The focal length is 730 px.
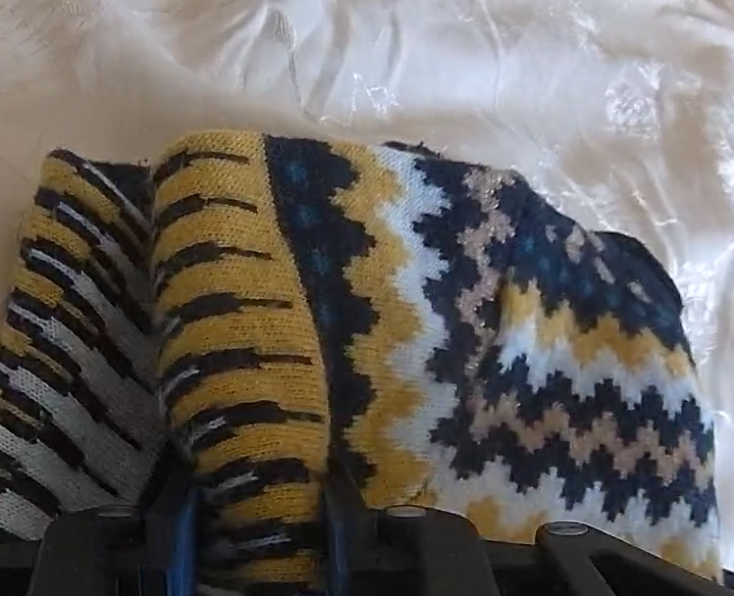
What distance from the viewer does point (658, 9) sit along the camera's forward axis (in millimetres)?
599

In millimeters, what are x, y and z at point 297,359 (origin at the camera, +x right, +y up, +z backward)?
(-14, -12, -143)

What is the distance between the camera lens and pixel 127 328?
14.7 centimetres

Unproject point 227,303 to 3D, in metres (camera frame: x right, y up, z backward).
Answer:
(-0.028, -0.001, -0.143)

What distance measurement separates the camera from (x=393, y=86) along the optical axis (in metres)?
0.28

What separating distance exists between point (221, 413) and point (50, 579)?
6.0 cm

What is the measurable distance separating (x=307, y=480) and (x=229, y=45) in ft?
0.55

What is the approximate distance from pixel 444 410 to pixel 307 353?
4.1 centimetres

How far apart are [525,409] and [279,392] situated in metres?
0.07

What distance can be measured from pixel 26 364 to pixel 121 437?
0.080 feet

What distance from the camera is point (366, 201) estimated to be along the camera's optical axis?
0.579 feet

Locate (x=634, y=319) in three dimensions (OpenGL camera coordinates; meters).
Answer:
(0.084, -0.006, -0.218)

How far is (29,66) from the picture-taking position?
19.5 centimetres

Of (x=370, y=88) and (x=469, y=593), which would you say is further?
(x=370, y=88)

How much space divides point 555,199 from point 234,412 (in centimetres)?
21.7

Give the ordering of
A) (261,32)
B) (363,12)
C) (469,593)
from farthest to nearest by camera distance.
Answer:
(363,12) → (261,32) → (469,593)

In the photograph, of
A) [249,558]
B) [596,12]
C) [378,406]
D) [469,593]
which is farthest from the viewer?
[596,12]

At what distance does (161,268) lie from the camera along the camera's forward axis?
0.481 ft

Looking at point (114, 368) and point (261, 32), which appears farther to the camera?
point (261, 32)

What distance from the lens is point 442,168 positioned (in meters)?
0.20

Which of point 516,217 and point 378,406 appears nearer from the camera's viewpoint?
point 378,406

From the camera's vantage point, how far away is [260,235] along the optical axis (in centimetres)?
15.4

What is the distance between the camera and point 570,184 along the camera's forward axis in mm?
330
